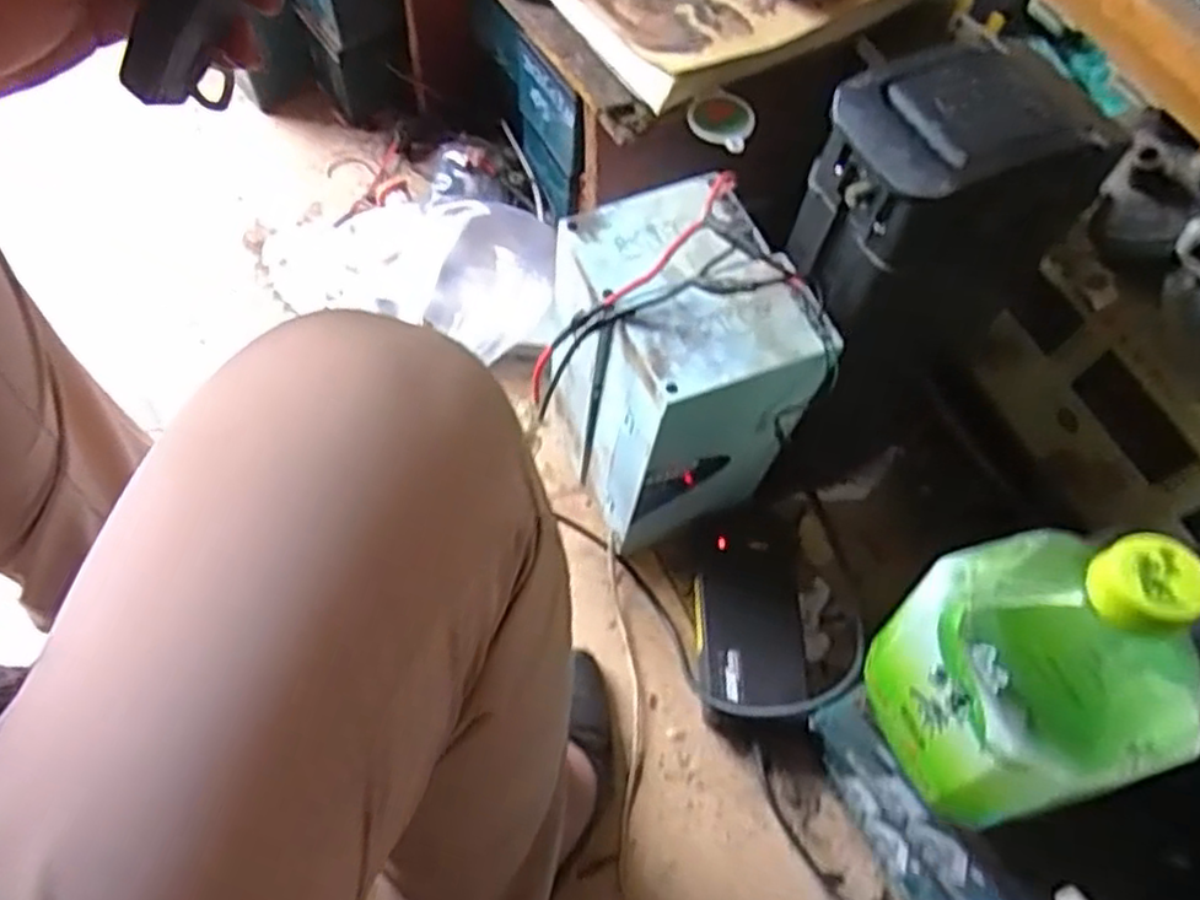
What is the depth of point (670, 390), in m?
0.526
